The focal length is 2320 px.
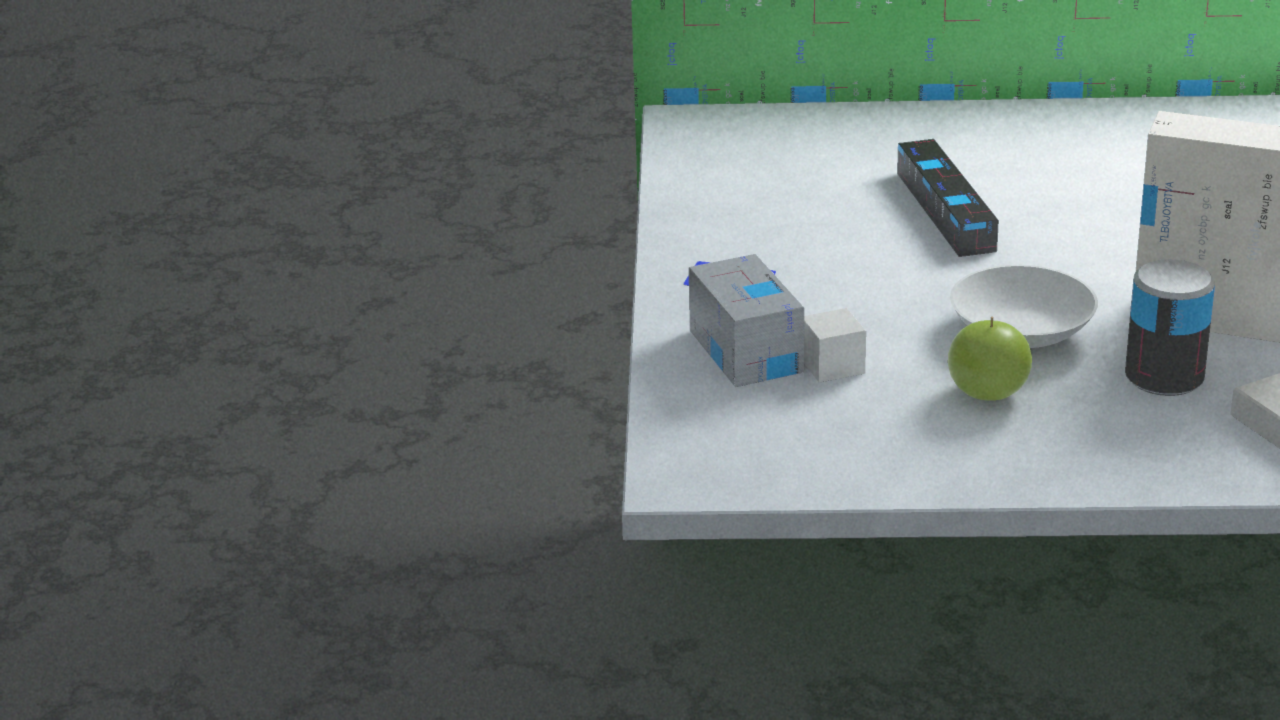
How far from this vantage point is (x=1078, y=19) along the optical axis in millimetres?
2717

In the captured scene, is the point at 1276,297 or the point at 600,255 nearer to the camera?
the point at 1276,297

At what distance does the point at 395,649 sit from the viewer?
2.871m

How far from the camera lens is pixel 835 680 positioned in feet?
9.168

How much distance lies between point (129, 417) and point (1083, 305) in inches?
63.10

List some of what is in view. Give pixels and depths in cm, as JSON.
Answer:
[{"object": "cube", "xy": [834, 345], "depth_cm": 220.0}, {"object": "bowl", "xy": [1026, 301], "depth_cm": 232.5}]

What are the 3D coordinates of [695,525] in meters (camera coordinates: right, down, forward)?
(0.049, 0.145, 2.038)

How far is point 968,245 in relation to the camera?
2422mm

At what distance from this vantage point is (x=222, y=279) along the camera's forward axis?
12.222 ft

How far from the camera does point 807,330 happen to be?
87.36 inches

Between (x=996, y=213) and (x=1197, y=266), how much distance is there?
379 millimetres

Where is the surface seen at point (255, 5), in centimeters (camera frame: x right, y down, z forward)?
(-78.7, -72.5, 475.2)

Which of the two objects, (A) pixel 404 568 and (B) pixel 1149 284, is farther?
(A) pixel 404 568

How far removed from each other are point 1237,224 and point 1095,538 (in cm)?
90.0

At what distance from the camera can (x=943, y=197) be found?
2.463m

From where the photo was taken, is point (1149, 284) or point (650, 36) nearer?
point (1149, 284)

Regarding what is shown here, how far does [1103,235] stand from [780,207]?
34.8 centimetres

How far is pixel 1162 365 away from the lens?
7.080 feet
